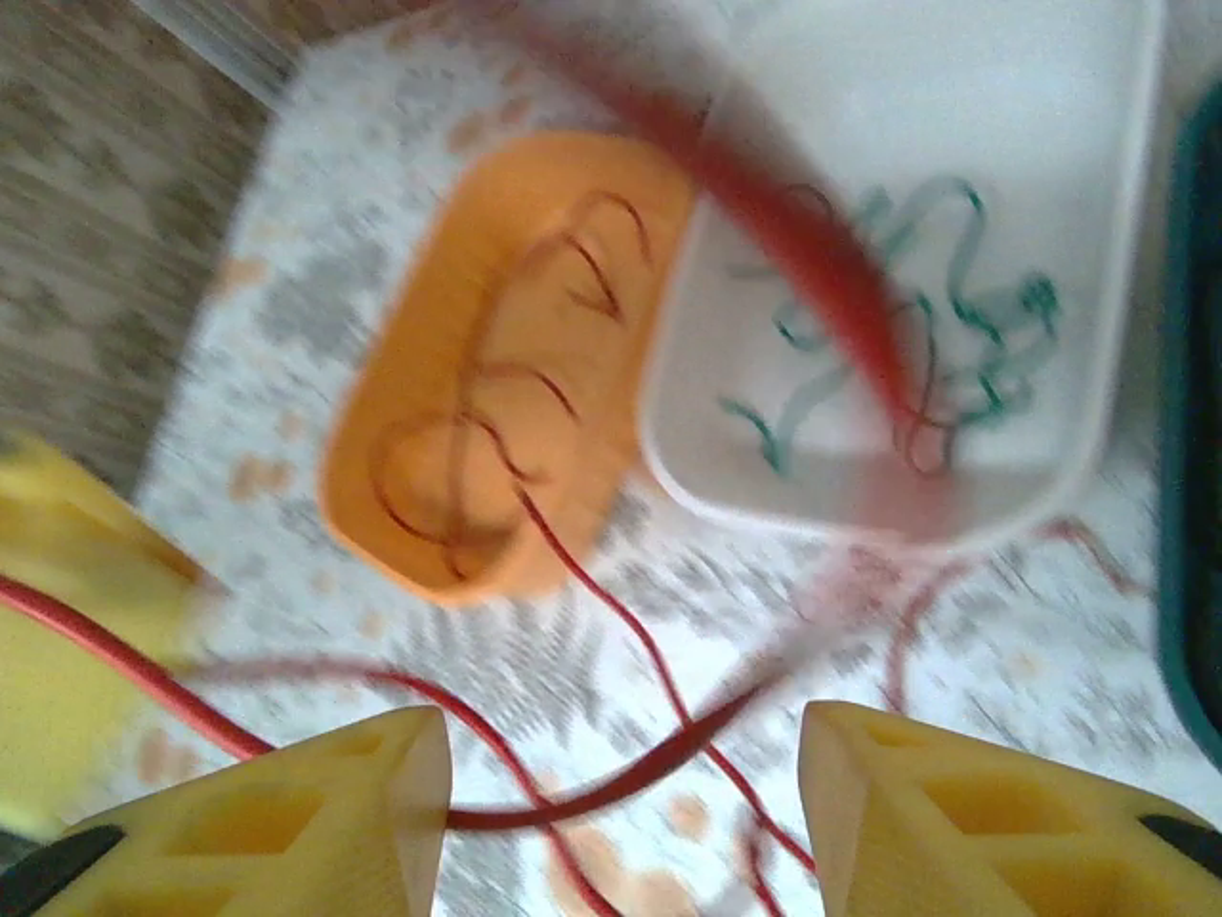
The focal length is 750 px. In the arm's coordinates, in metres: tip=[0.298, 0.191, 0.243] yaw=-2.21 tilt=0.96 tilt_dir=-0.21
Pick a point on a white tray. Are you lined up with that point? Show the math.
White tray: at (1020, 100)
Going straight down, the gripper lands at: (939, 758)
Offset right in the image ≈ 0.084 m
Offset up in the image ≈ 0.266 m
Image right, in the arm's axes = (cos(yaw), sin(yaw)) = (cos(-2.21), sin(-2.21)) = (-0.597, -0.803)
Image up, in the arm's axes = (-sin(yaw), cos(yaw)) = (0.803, -0.597)
Move = offset right × image right + offset up × image up = 0.084 × (-0.597, -0.803) + 0.266 × (0.803, -0.597) = (0.163, -0.226) m
New position = tip + move = (0.298, 0.191) + (0.163, -0.226) = (0.461, -0.035) m
Distance to move = √(0.163² + (-0.226)²) = 0.279 m
Lined up (within 0.02 m)? 0.279 ≥ 0.02, so no
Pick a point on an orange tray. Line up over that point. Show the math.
Orange tray: at (503, 367)
Going straight down, the gripper lands at: (939, 758)
Offset right in the image ≈ -0.205 m
Offset up in the image ≈ 0.221 m
Image right, in the arm's axes = (cos(yaw), sin(yaw)) = (cos(-2.21), sin(-2.21)) = (-0.597, -0.803)
Image up, in the arm's axes = (-sin(yaw), cos(yaw)) = (0.803, -0.597)
Move = offset right × image right + offset up × image up = -0.205 × (-0.597, -0.803) + 0.221 × (0.803, -0.597) = (0.300, 0.033) m
New position = tip + move = (0.298, 0.191) + (0.300, 0.033) = (0.598, 0.224) m
Distance to move = √(0.300² + 0.033²) = 0.302 m
Lined up before moving (within 0.02 m)? 0.302 ≥ 0.02, so no
